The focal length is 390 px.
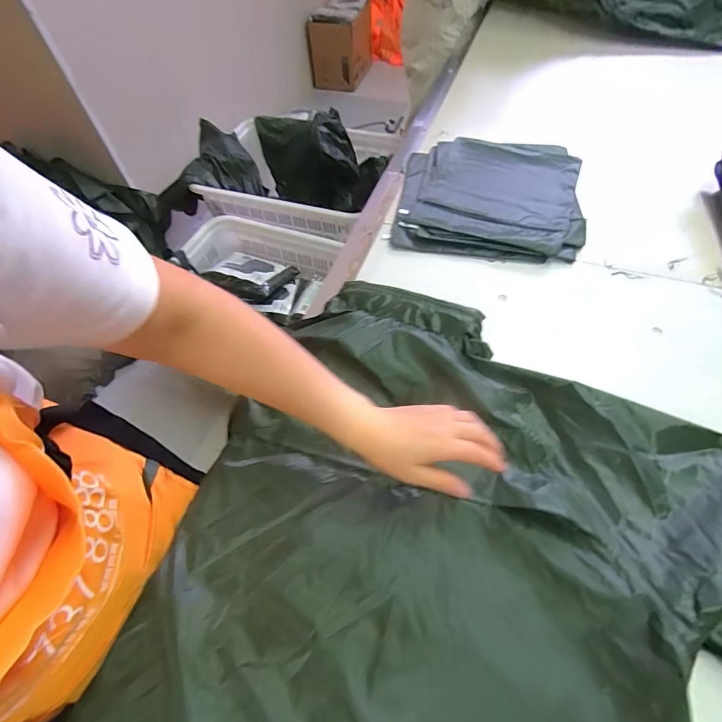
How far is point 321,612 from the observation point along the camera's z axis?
0.39 metres

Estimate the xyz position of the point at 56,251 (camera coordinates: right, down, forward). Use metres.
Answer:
(-0.156, -0.056, 0.200)

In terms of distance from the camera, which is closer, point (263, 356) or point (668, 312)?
point (263, 356)

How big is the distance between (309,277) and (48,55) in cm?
97.2

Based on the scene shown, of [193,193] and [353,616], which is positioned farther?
[193,193]

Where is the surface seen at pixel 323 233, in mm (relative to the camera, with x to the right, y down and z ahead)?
(-141, -478, 1461)

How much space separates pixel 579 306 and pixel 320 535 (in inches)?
20.55

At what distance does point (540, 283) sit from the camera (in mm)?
629

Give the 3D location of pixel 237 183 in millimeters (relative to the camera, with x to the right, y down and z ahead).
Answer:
(-515, -742, 1628)

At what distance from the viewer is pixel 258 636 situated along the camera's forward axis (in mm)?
378

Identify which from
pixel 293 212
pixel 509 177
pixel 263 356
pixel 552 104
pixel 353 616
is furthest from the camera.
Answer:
pixel 293 212

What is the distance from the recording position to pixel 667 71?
1.08m

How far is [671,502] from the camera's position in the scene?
0.41 m

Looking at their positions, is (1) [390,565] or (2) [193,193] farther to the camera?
(2) [193,193]

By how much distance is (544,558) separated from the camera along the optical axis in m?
0.39

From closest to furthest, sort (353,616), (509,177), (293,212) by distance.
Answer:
(353,616), (509,177), (293,212)

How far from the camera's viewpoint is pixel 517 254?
25.77 inches

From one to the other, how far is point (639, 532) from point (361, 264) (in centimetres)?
51.3

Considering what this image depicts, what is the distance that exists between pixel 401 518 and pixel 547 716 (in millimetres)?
201

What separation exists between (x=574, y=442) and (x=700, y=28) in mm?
1392

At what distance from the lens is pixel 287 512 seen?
438mm

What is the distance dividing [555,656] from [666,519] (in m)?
0.18

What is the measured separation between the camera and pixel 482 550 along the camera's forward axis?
41.0 centimetres
